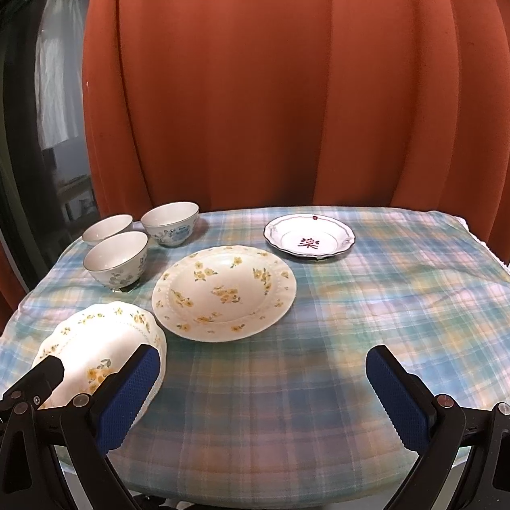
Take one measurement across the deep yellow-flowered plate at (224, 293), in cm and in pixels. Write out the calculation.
True size ≈ 20.1 cm
Opposite edges: (152, 307), (296, 280)
Size in pixels = √((296 − 152)² + (307 − 280)²) = 147 px
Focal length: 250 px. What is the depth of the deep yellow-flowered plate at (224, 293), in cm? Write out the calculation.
Distance from the camera = focal length × true size ÷ size in pixels = 250 × 20.1 ÷ 147 = 34.2 cm
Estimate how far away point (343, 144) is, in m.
0.501
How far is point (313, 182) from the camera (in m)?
0.594
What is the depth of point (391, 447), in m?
0.180
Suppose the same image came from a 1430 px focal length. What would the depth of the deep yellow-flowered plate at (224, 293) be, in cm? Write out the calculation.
Distance from the camera = focal length × true size ÷ size in pixels = 1430 × 20.1 ÷ 147 = 195.5 cm
